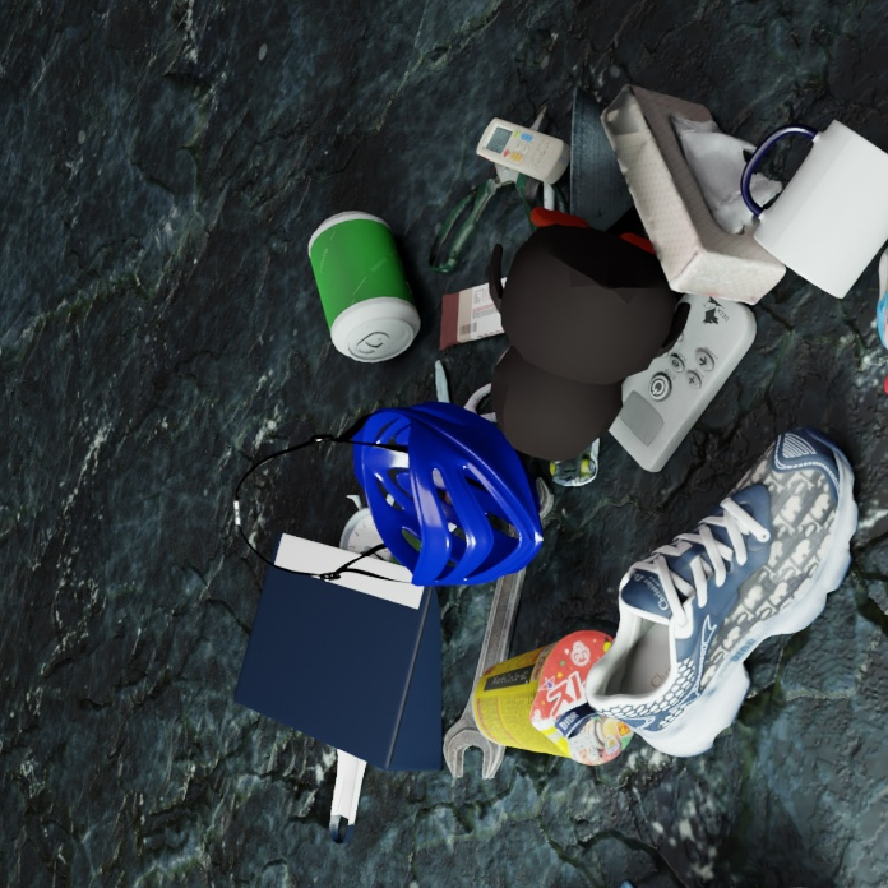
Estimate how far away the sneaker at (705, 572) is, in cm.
81.7
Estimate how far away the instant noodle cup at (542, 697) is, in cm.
92.7
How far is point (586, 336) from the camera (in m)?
0.836
